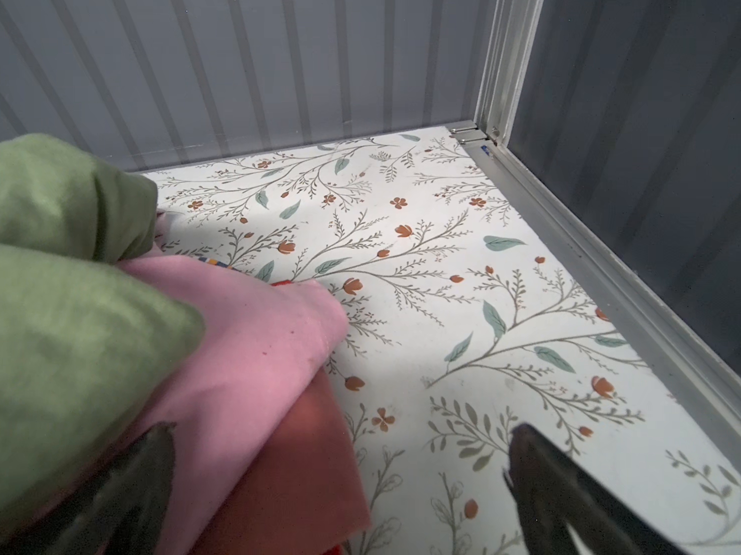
Panning which way, right or left, would be sensible if you want the green cloth at (x=32, y=345) centred in the shot?
=> left
If the hand sits mid-frame, which side of it, right or left, has less room to spare because of the green cloth at (x=32, y=345)?
=> left
